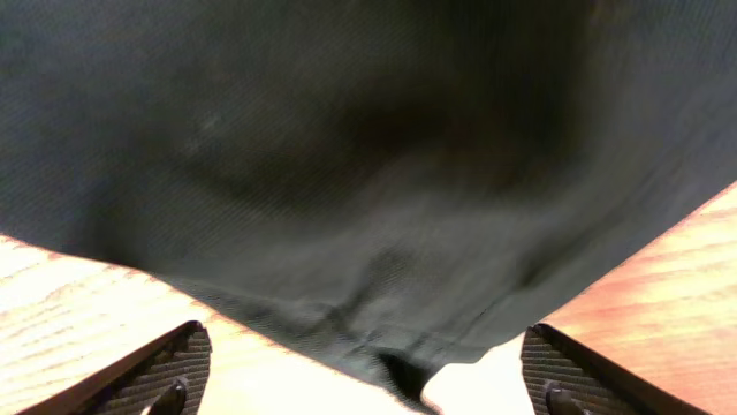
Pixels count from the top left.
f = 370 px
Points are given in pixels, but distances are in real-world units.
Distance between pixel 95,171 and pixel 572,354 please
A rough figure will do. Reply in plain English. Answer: The estimated distance from pixel 572,354 to pixel 95,171 is 0.12 metres.
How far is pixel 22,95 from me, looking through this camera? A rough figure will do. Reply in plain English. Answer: The distance between the lens and pixel 22,95 is 0.09 metres.
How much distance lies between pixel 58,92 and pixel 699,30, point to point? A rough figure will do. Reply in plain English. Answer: In the real scene, pixel 58,92 and pixel 699,30 are separated by 0.14 metres, point to point.
